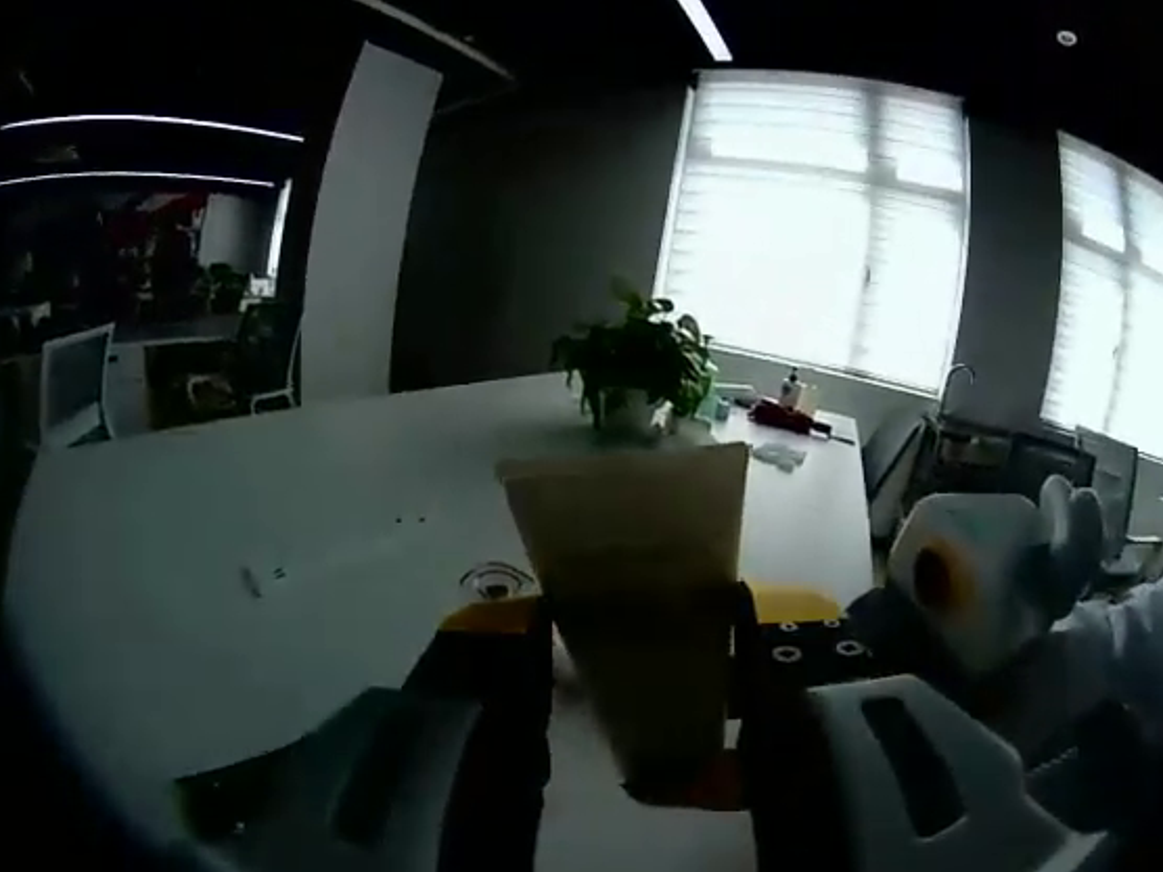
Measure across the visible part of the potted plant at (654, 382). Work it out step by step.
Real size ~ 32.3 cm
Edge pixels: (597, 322), (686, 417)
Apparent size = sqrt((686 - 597)**2 + (417 - 322)**2) = 130 px
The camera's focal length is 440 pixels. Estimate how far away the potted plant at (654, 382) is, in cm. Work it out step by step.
Distance from the camera = focal length * real size / apparent size = 440 * 32.3 / 130 = 109.3 cm
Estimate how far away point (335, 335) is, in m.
2.326
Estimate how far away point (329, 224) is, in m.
2.086
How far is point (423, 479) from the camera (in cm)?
65.2
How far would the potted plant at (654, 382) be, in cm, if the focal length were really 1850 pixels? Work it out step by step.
Distance from the camera = focal length * real size / apparent size = 1850 * 32.3 / 130 = 459.7 cm
